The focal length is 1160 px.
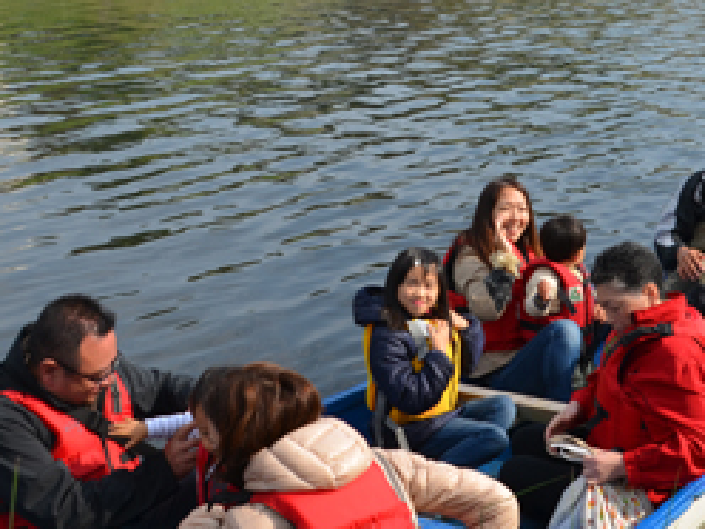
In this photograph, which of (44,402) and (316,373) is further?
(316,373)

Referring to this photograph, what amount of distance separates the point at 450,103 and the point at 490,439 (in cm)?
1362

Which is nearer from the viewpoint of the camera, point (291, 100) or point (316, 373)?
point (316, 373)

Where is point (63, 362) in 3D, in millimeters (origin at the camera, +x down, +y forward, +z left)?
(395, 5026, 1169)

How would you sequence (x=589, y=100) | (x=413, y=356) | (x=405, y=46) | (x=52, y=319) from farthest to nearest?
(x=405, y=46)
(x=589, y=100)
(x=413, y=356)
(x=52, y=319)

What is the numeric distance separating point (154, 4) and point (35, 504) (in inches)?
1243

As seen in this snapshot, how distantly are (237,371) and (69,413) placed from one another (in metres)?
1.85

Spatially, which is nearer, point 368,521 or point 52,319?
point 368,521

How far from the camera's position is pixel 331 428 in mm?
3653

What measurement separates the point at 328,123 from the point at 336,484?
1482 cm

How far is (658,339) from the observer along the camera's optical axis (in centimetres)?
522

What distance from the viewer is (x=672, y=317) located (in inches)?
204

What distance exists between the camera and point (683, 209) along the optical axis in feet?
28.7

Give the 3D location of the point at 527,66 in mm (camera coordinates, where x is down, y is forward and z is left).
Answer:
(-3998, 23115, -3525)

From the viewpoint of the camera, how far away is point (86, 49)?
26420 mm

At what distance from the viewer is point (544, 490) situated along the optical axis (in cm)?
610

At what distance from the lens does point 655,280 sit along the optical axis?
5.16 meters

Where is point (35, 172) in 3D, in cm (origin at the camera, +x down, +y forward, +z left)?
(-121, 1559, 403)

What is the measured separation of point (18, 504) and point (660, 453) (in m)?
2.83

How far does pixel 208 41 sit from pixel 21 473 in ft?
76.2

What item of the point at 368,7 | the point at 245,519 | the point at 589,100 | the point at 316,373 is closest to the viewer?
the point at 245,519

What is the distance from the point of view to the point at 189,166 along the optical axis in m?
15.7

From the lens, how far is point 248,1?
116 feet
